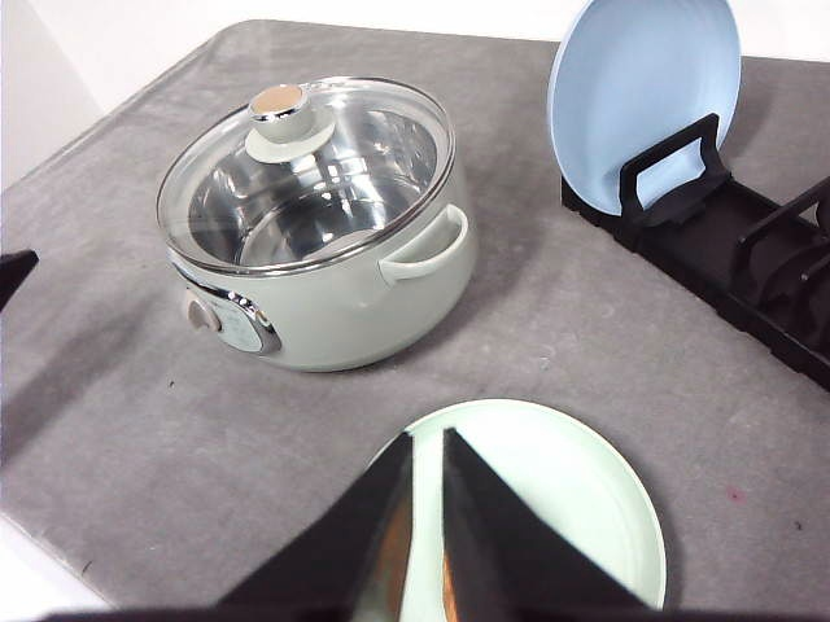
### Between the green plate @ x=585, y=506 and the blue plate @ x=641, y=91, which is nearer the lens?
It's the green plate.

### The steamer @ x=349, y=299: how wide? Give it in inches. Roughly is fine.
The steamer @ x=349, y=299: about 9 inches.

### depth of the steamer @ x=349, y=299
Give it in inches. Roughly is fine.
Maybe 16 inches.

